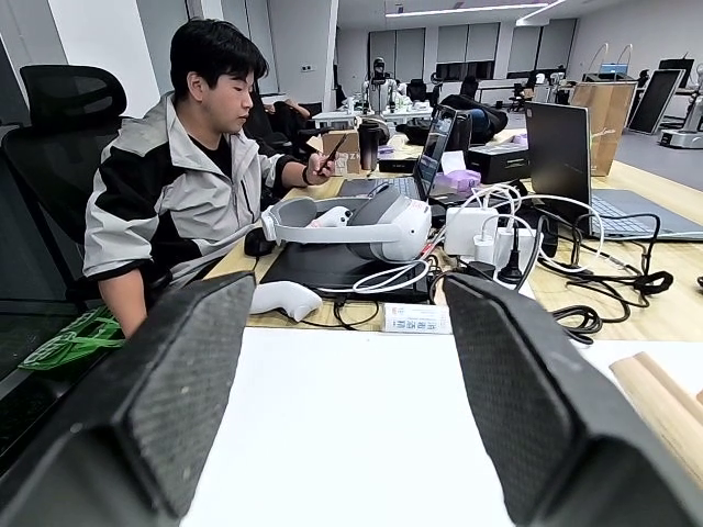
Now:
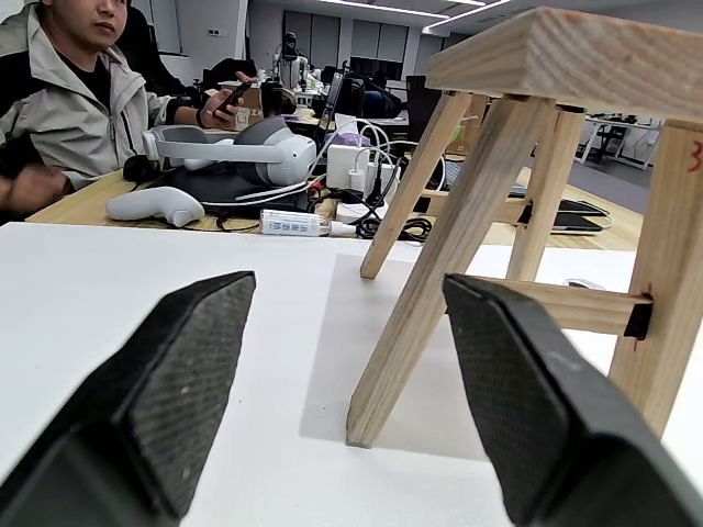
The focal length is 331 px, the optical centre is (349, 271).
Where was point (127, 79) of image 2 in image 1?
[245, 148]
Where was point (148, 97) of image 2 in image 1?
[261, 159]
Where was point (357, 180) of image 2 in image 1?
[485, 251]
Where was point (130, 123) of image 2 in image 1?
[247, 188]
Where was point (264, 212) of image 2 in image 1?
[386, 307]
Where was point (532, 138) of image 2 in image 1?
out of view
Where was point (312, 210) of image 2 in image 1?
[433, 290]
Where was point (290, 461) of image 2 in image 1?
out of view
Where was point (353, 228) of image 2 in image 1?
hidden
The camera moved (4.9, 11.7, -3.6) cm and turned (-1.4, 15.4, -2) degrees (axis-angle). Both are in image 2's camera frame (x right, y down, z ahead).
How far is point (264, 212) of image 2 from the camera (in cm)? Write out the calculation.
Match in image 1: (386, 307)
Lens distortion: small
Without the rotation = (386, 307) rotated by (1.4, -15.4, 2) degrees = (295, 299)
Shift in y = 299 - 212 = 87 px
Pixels from centre = 299 - 271 = 28 px
Depth = (focal length * move down - pixels from centre * move ahead) / shift = (331 * 11.7 - 28 * (-3.6)) / 87 = (3872.7 - (-100.8)) / 87 = 3973.5 / 87 = 45.7 cm
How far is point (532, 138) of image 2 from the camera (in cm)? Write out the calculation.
Match in image 1: out of view, so can't triangulate
Estimated depth ≈ 13.4 cm
